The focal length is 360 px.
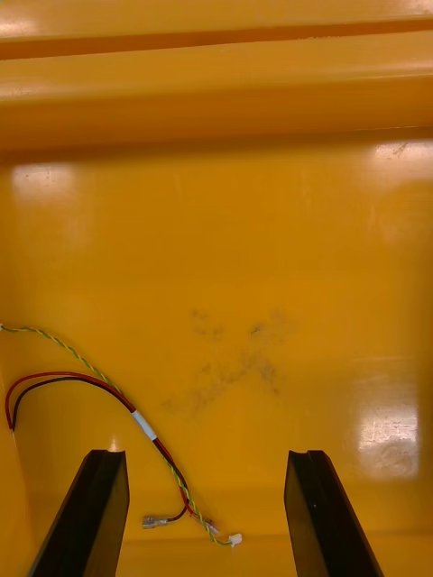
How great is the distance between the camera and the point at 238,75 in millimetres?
125

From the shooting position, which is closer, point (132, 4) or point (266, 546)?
point (132, 4)

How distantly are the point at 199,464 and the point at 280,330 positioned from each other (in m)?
0.106

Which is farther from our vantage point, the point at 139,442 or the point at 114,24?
the point at 139,442

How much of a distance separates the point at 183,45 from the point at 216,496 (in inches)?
10.10

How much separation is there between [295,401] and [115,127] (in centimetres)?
18.6

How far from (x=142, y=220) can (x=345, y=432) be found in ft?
0.604

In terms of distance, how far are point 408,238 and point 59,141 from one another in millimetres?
197

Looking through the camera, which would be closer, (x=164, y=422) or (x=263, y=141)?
(x=263, y=141)

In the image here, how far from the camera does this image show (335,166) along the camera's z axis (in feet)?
0.635

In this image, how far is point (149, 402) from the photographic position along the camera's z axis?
0.738ft

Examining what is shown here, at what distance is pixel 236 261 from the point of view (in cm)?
20.5

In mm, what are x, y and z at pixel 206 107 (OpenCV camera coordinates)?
(-1, -73, 142)

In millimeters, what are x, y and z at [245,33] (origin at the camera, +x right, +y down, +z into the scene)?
(13, -89, 123)

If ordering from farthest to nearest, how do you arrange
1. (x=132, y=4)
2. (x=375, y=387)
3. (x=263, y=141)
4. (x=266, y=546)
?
(x=266, y=546) → (x=375, y=387) → (x=263, y=141) → (x=132, y=4)

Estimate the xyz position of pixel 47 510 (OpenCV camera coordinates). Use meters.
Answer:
(-0.112, 0.155, 0.244)

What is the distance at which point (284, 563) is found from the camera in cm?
23.3

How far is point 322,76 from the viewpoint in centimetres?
12.5

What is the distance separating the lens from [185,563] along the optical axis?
235mm

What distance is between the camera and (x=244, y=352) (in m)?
0.217

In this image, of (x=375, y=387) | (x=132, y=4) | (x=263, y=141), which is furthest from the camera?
(x=375, y=387)

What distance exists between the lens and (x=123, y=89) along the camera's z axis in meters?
0.127

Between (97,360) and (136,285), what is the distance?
54 mm
